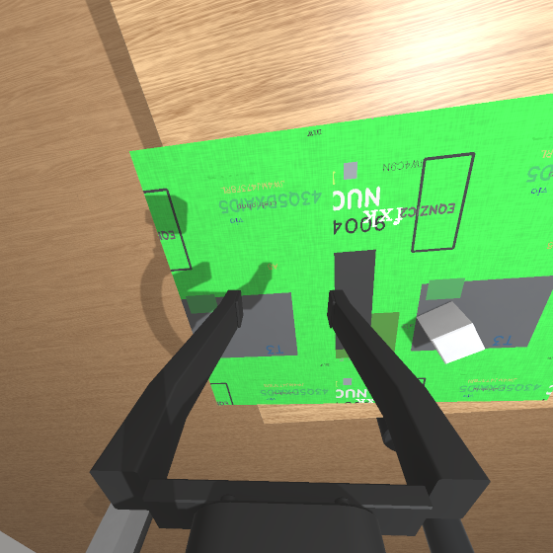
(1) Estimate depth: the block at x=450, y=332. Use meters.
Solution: about 0.298 meters
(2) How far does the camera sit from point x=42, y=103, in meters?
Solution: about 0.967 meters
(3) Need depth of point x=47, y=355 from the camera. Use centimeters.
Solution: about 163.3 centimeters
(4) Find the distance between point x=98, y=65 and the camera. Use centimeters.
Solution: about 90.1 centimeters
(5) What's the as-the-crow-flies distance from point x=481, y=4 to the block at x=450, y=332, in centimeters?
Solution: about 29.4 centimeters
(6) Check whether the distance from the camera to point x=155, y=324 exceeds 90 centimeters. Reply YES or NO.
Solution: YES
